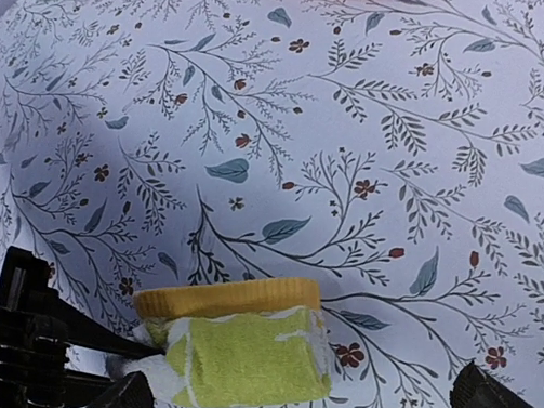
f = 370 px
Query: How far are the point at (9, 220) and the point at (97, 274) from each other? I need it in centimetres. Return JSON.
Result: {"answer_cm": 14.6}
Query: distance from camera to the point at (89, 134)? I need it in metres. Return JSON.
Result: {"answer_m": 0.318}
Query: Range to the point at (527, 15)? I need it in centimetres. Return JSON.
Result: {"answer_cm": 25.5}
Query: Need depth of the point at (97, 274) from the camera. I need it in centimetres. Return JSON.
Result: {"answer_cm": 26.2}
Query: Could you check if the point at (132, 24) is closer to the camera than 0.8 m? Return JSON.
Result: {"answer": true}
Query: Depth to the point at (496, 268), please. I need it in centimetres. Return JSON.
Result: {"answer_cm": 19.6}
